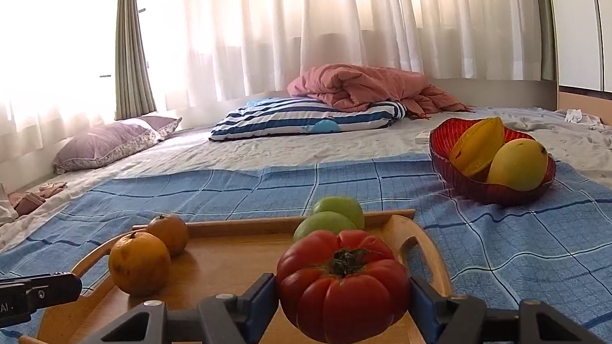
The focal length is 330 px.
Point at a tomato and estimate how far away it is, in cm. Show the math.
Position in the image: (342, 288)
Edges: (277, 288), (410, 286)
Span in pixels = √((410 − 277)² + (288 − 286)²) = 133 px
True span ≈ 5.2 cm
Depth = focal length × true span ÷ span in pixels = 330 × 5.2 ÷ 133 = 12.9 cm
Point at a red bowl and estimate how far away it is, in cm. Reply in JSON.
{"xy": [441, 139], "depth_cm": 55.5}
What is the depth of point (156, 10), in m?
1.44
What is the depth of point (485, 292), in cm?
26.3
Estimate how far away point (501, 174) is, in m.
0.44
